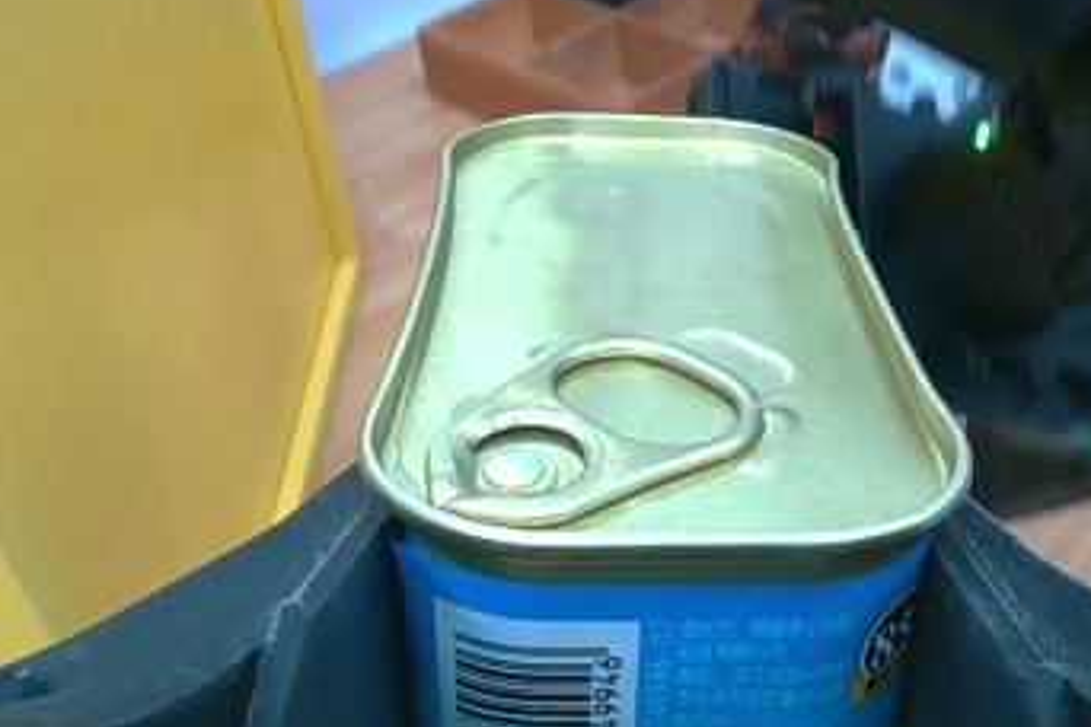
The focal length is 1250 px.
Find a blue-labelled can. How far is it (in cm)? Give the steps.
Location: (665, 451)
Opposite edges: (397, 511), (945, 511)
Size in the image = 945 - 397 = 548 px
Physical size: about 4.6 cm
Depth = focal length * physical size / size in the image = 1250 * 4.6 / 548 = 10.5 cm
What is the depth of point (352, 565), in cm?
10.1
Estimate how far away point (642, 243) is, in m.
0.143
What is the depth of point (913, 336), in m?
0.300
